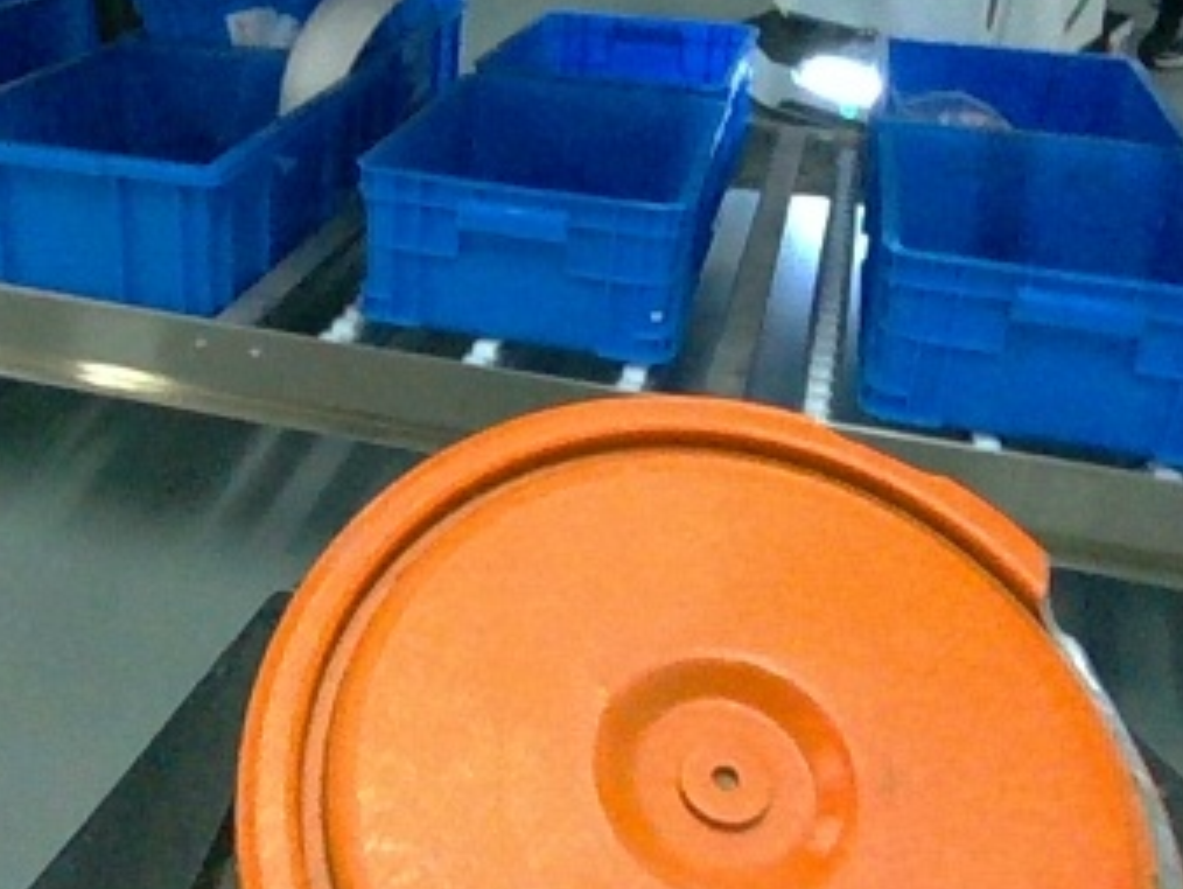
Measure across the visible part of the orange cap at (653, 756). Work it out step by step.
True span ≈ 4.1 cm
Edges: (243, 756), (1121, 756)
Apparent span = 1121 - 243 = 878 px
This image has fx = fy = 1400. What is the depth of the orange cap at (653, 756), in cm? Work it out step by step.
Depth = focal length × true span / apparent span = 1400 × 4.1 / 878 = 6.5 cm
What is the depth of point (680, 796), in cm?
6.6
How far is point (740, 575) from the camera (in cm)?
7.1
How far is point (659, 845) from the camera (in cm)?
6.5
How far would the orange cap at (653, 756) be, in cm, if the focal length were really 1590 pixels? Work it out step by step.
Depth = focal length × true span / apparent span = 1590 × 4.1 / 878 = 7.4 cm
